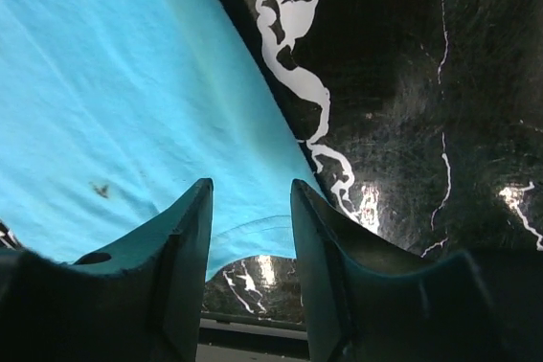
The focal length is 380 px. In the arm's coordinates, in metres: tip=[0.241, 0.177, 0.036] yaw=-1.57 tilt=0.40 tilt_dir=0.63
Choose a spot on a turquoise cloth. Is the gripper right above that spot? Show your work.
Turquoise cloth: pixel (101, 69)
Where the gripper would land: (262, 157)
Offset right in the image ≈ -0.073 m
Offset up in the image ≈ 0.036 m
Image right, in the arm's axes = (cos(yaw), sin(yaw)) = (cos(-1.57), sin(-1.57)) = (0.001, -1.000)
Image up, in the arm's axes = (-sin(yaw), cos(yaw)) = (1.000, 0.001)
Move = offset right · image right + offset up · image up = -0.073 · (0.001, -1.000) + 0.036 · (1.000, 0.001) = (0.036, 0.073) m
New position = tip + move = (0.241, 0.177) + (0.036, 0.073) = (0.277, 0.250) m
Length of the move = √(0.036² + 0.073²) = 0.081 m
Lined up (within 0.02 m)? 0.081 ≥ 0.02, so no
